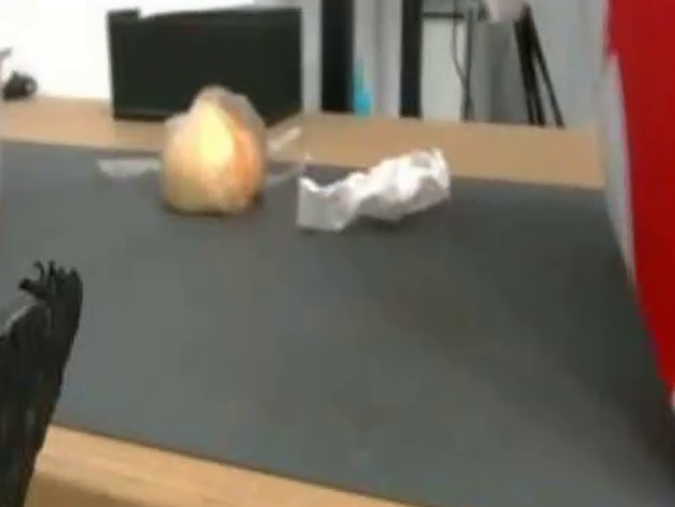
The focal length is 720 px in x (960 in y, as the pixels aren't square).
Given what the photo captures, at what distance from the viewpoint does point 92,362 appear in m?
0.328

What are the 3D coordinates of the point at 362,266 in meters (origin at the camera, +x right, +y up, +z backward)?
(0.014, -0.006, -0.431)

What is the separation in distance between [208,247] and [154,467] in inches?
7.92

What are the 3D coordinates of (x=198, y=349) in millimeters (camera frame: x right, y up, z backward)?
(-67, -35, -339)

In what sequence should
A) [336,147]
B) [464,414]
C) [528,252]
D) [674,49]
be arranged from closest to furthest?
1. [674,49]
2. [464,414]
3. [528,252]
4. [336,147]

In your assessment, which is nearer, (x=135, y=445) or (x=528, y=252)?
(x=135, y=445)

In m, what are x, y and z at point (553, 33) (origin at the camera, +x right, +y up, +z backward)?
(0.861, 0.661, -2.938)

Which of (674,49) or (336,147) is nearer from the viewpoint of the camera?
(674,49)

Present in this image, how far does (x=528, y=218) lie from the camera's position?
519 millimetres

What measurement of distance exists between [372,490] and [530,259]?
0.764 feet

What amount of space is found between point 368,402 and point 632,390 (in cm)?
11.3

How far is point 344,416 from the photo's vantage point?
29.2cm

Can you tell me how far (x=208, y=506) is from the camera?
0.806 feet

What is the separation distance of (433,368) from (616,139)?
10.7 cm

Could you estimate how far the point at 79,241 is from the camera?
46.7 cm

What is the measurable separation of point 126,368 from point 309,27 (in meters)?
0.925

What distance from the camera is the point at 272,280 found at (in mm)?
416

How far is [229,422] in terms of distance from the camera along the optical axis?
0.287 meters

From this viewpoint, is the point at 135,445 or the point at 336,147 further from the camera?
the point at 336,147

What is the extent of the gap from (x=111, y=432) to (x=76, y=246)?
0.666ft

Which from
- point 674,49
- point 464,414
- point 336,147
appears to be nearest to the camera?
point 674,49

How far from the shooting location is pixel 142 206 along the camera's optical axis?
0.537 meters

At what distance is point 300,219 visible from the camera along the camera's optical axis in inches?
19.06
